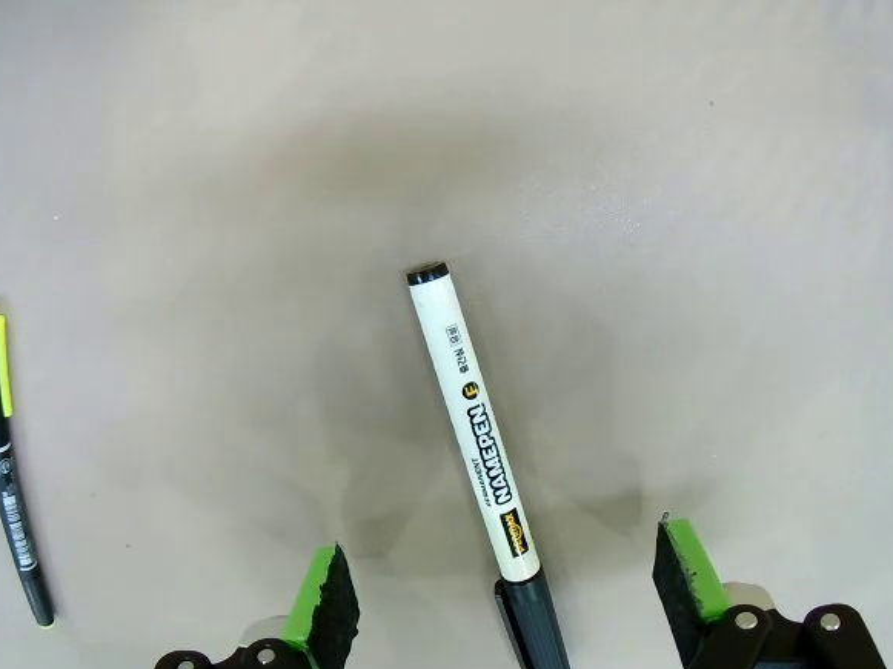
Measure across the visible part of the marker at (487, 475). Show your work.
Real span ≈ 1.1 cm
Opposite edges: (470, 481), (510, 469)
Span in pixels = √((510 − 470)² + (481 − 469)²) = 42 px
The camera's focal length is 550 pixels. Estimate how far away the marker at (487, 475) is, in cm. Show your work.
Depth = focal length × real span ÷ span in pixels = 550 × 1.1 ÷ 42 = 14.4 cm
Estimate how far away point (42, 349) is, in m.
0.14
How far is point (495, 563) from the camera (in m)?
0.17
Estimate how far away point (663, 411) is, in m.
0.15
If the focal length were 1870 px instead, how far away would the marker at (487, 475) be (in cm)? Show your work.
Depth = focal length × real span ÷ span in pixels = 1870 × 1.1 ÷ 42 = 49.0 cm
